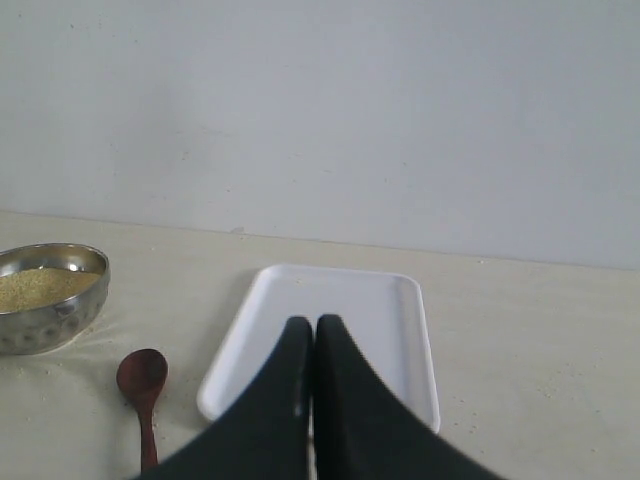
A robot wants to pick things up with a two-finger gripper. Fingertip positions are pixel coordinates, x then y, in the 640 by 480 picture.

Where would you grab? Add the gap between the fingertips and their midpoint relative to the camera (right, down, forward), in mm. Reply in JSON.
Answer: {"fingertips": [[104, 395], [181, 368]], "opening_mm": 64, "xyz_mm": [-149, 140, 426]}

